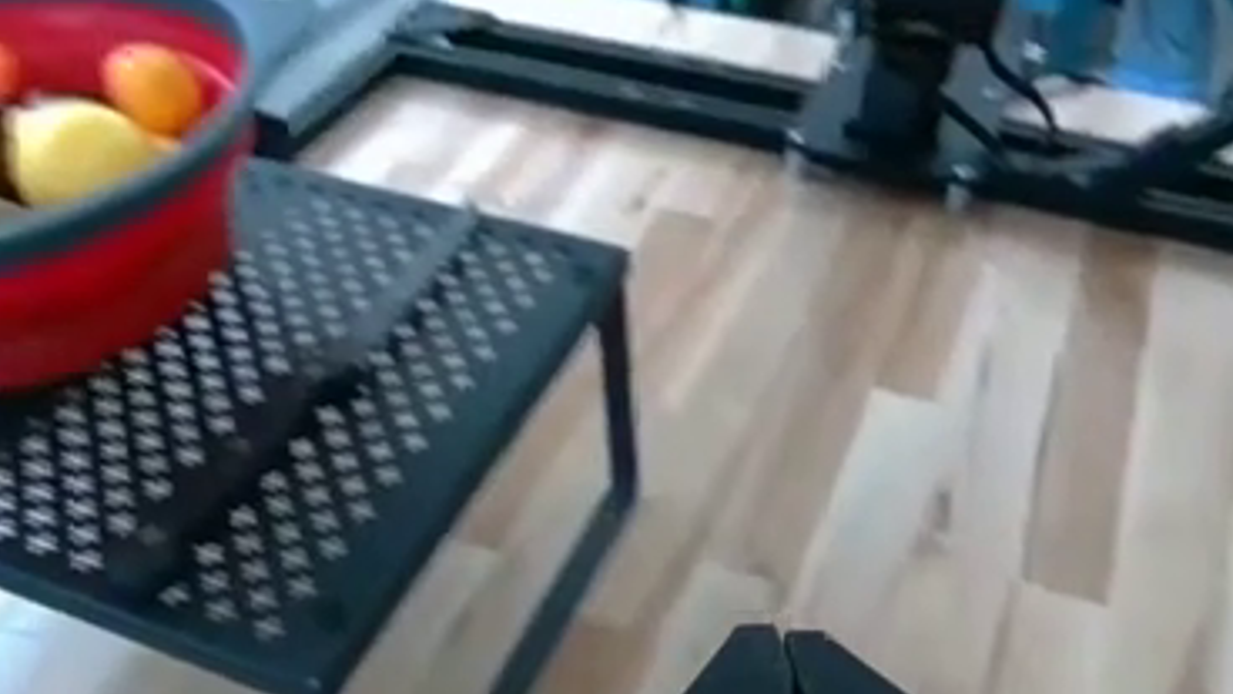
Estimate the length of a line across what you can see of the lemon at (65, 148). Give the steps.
Real size ≈ 3.9 cm
Edges: (12, 165), (137, 127)
Size in the image = √((137 - 12)² + (165 - 127)²) = 131 px
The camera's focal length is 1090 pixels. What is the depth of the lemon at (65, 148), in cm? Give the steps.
Distance from the camera = focal length × real size / size in the image = 1090 × 3.9 / 131 = 32.5 cm
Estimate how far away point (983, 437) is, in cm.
55.3
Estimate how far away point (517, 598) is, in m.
0.480
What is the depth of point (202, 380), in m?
0.372
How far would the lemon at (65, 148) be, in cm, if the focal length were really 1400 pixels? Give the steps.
Distance from the camera = focal length × real size / size in the image = 1400 × 3.9 / 131 = 41.7 cm
